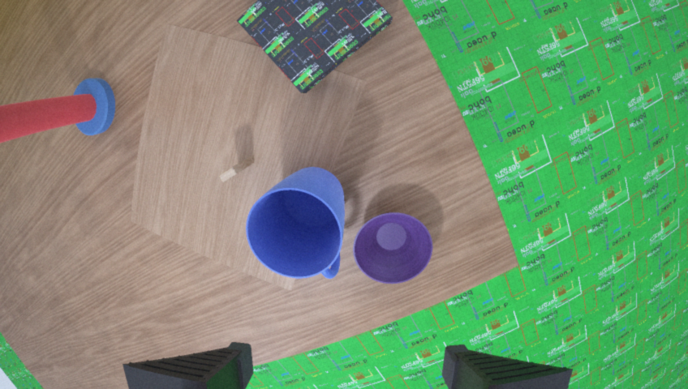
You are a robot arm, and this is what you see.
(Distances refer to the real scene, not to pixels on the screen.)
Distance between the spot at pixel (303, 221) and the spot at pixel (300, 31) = 239 mm
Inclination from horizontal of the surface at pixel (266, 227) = 87 degrees
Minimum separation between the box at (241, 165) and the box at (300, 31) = 110 mm
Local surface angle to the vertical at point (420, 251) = 34 degrees
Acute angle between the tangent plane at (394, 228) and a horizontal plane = 1 degree
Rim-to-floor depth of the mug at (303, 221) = 117 mm
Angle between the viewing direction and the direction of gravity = 18 degrees
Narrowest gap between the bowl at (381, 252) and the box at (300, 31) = 166 mm
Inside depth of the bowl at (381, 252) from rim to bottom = 39 mm
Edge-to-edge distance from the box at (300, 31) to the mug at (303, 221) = 90 mm
